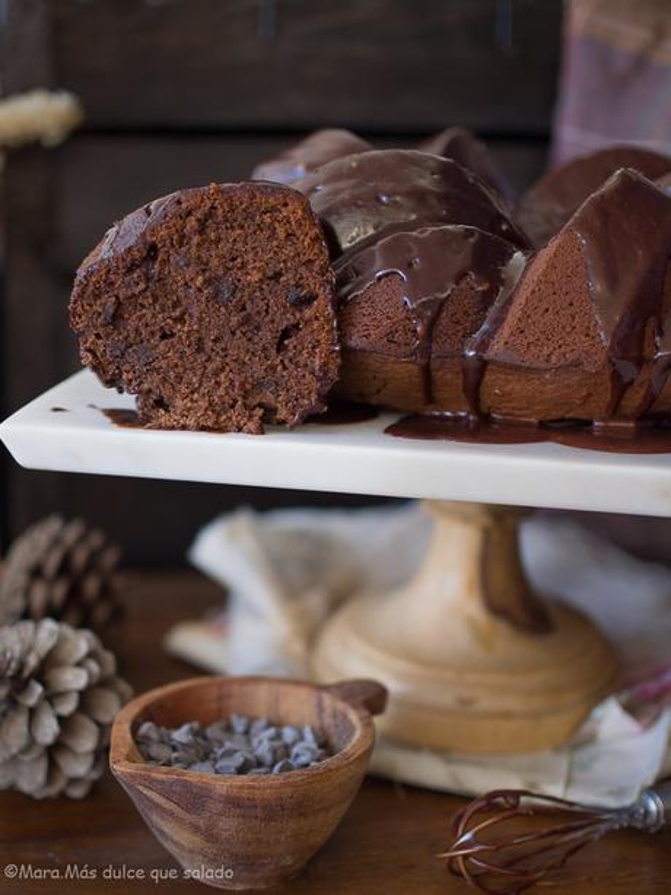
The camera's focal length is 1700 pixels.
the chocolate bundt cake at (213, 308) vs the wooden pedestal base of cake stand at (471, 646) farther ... The wooden pedestal base of cake stand
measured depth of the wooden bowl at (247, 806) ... 56.6 cm
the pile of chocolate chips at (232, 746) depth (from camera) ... 61.1 cm
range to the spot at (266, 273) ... 58.6 cm
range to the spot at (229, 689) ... 64.2 cm
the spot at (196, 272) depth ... 58.6 cm
